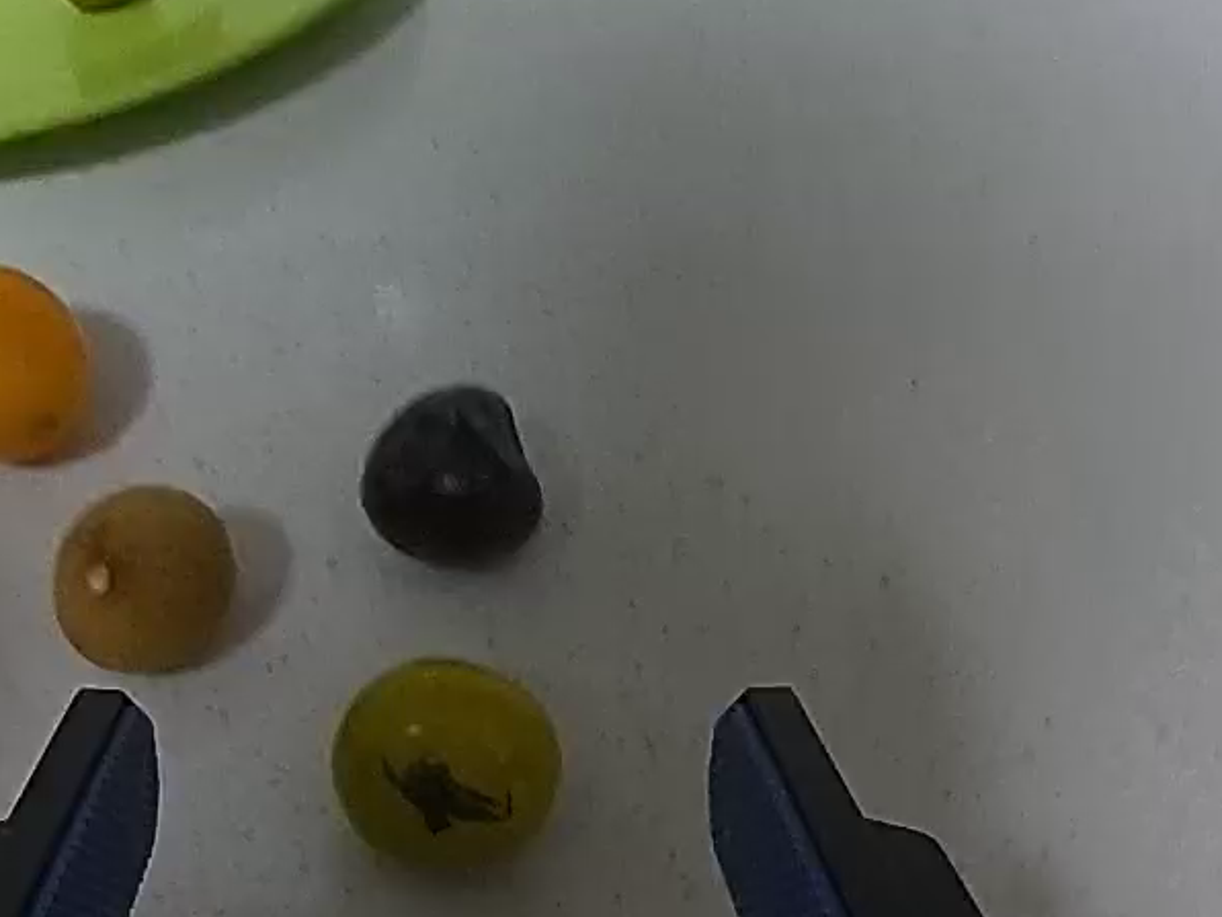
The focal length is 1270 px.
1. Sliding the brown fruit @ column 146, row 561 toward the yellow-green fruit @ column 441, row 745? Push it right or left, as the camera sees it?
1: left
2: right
2
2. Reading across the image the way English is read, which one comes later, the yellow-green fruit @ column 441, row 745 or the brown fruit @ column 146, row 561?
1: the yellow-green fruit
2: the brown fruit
1
